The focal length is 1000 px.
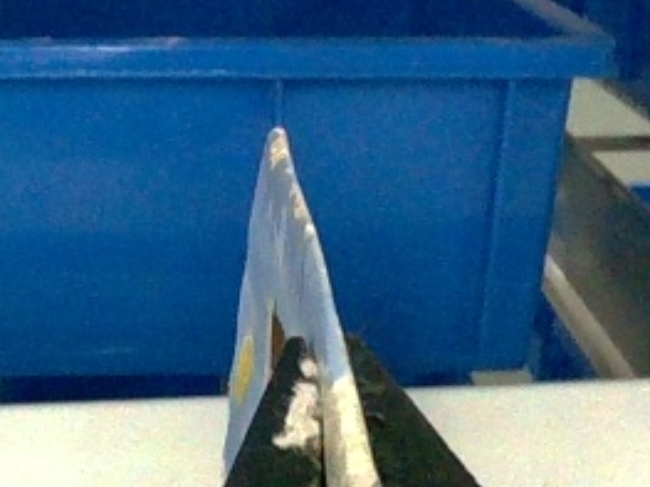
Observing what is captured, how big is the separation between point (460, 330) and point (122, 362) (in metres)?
0.162

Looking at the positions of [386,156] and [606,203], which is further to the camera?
[606,203]

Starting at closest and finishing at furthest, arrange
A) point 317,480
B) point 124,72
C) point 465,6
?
point 317,480, point 124,72, point 465,6

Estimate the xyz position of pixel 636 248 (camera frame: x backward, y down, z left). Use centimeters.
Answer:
(-56.5, 0.1, -16.9)

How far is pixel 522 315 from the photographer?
49.0 cm

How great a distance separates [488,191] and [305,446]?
1.266ft

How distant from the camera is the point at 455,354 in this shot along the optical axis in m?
0.496

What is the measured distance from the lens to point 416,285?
0.476 meters

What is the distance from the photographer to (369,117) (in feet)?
1.421

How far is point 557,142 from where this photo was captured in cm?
45.3

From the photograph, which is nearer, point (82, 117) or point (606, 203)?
point (82, 117)

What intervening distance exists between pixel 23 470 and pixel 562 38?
0.284 metres

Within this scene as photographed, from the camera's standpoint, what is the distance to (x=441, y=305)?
0.483 meters

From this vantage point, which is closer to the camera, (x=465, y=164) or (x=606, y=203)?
(x=465, y=164)

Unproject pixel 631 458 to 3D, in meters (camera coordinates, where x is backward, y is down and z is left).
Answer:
(-0.395, 0.080, -0.114)

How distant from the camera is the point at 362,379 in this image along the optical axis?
0.294 ft

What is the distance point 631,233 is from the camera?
571mm

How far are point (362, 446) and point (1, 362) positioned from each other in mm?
424

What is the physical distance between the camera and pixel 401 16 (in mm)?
732

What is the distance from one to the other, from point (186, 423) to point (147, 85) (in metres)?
0.140

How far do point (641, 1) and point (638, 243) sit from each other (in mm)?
392

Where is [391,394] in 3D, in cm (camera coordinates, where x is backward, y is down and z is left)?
(-8.8, 1.3, -0.6)

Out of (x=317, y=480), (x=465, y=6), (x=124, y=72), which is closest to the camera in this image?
(x=317, y=480)
